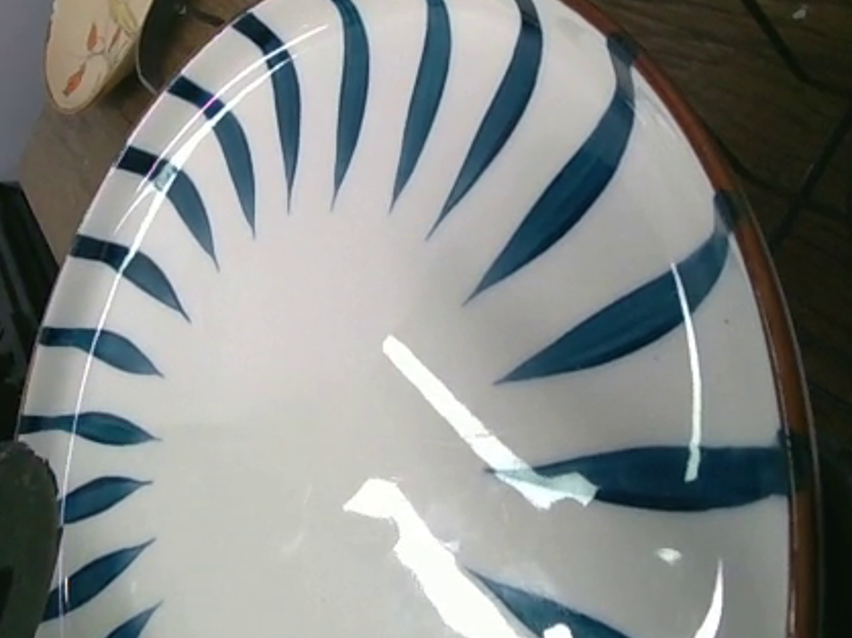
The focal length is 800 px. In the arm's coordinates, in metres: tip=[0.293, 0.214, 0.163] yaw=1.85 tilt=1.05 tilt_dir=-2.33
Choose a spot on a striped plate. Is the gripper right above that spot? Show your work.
Striped plate: pixel (298, 343)
Where the gripper would land: (824, 519)
Gap right in the image ≈ -0.073 m
Gap up in the image ≈ 0.036 m
Image right, in the arm's axes = (cos(yaw), sin(yaw)) = (cos(1.85), sin(1.85)) = (-0.276, 0.961)
Image up, in the arm's axes = (-sin(yaw), cos(yaw)) = (-0.961, -0.276)
Move = gap right · image right + gap up · image up = -0.073 · (-0.276, 0.961) + 0.036 · (-0.961, -0.276) = (-0.014, -0.080) m
New position = tip + move = (0.293, 0.214) + (-0.014, -0.080) = (0.279, 0.134) m
Distance to move = √((-0.014)² + (-0.080)²) = 0.081 m
Lined up (within 0.02 m)? 0.081 ≥ 0.02, so no
